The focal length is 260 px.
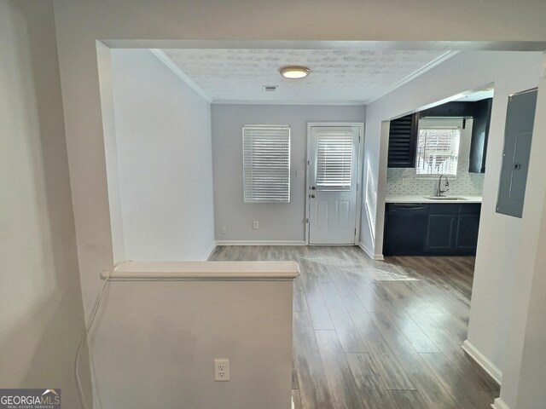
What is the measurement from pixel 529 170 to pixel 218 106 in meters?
4.02

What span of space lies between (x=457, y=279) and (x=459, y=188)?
1.93 m

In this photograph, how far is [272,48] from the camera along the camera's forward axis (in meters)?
1.23

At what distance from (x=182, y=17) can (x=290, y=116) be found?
11.1ft

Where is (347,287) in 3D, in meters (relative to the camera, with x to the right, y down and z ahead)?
(0.89, 0.99, 3.09)

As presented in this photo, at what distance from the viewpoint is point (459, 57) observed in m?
2.13

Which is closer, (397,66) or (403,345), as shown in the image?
(403,345)

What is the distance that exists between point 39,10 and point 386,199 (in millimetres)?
4051

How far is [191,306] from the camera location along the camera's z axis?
1331 mm

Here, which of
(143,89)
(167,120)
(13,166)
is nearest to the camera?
(13,166)

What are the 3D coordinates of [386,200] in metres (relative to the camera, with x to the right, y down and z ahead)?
(1.73, -0.06, 3.93)

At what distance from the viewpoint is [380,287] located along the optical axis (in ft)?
10.2

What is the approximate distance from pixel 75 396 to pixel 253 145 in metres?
3.75

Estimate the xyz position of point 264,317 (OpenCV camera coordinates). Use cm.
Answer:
(-5, 58, 133)

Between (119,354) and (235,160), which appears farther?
(235,160)

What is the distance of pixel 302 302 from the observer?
2.75m

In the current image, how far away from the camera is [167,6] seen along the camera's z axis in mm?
1146

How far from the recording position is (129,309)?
4.42ft

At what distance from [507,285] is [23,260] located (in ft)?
8.81

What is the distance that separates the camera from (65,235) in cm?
125

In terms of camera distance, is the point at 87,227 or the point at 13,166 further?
the point at 87,227

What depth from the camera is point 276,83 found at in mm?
3229

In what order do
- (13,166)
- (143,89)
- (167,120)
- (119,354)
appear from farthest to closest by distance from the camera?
(167,120), (143,89), (119,354), (13,166)
